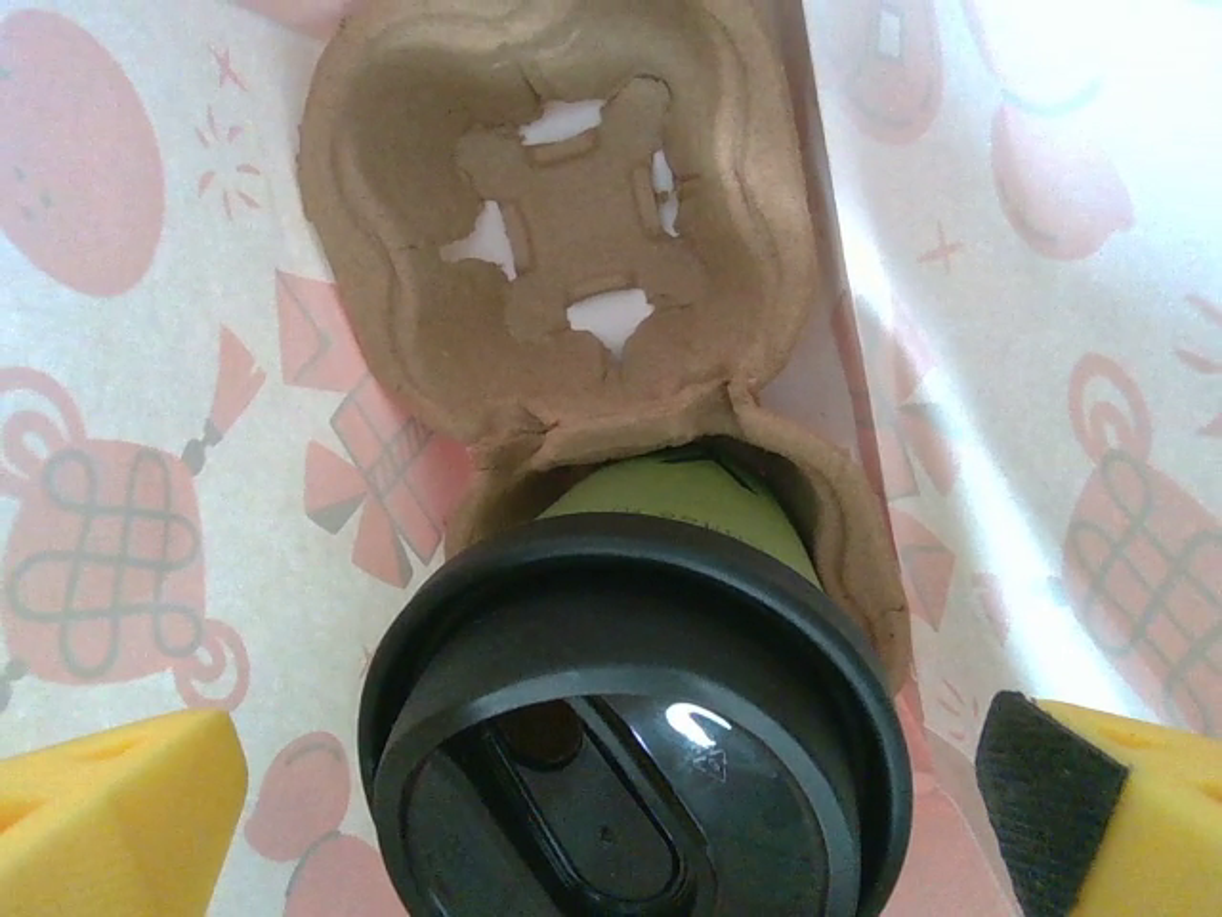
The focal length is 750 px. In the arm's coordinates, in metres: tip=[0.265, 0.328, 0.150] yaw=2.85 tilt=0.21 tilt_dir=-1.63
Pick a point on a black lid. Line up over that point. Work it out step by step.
Black lid: at (634, 619)
Going straight down, the gripper lands at: (616, 705)
Gap right in the picture ~ 0.002 m
Gap up in the picture ~ 0.010 m
Picture right, in the arm's axes = (cos(yaw), sin(yaw)) = (cos(2.85), sin(2.85)) = (-0.958, 0.287)
Picture up, in the arm's axes = (-sin(yaw), cos(yaw)) = (-0.287, -0.958)
Move = gap right * picture right + gap up * picture up = 0.002 * (-0.958, 0.287) + 0.010 * (-0.287, -0.958) = (-0.005, -0.009) m
New position = tip + move = (0.265, 0.328) + (-0.005, -0.009) = (0.260, 0.319) m
Length of the move = sqrt((-0.005)**2 + (-0.009)**2) = 0.010 m
Lined up to begin with (within 0.02 m)? 0.010 < 0.02, so yes
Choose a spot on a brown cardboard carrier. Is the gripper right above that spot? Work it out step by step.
Brown cardboard carrier: at (375, 134)
Going straight down, the gripper lands at: (616, 705)
Gap right in the picture ~ -0.057 m
Gap up in the picture ~ 0.087 m
Picture right, in the arm's axes = (cos(yaw), sin(yaw)) = (cos(2.85), sin(2.85)) = (-0.958, 0.287)
Picture up, in the arm's axes = (-sin(yaw), cos(yaw)) = (-0.287, -0.958)
Move = gap right * picture right + gap up * picture up = -0.057 * (-0.958, 0.287) + 0.087 * (-0.287, -0.958) = (0.030, -0.100) m
New position = tip + move = (0.265, 0.328) + (0.030, -0.100) = (0.295, 0.228) m
Length of the move = sqrt(0.030**2 + (-0.100)**2) = 0.104 m
Lined up (within 0.02 m)? 0.104 >= 0.02, so no
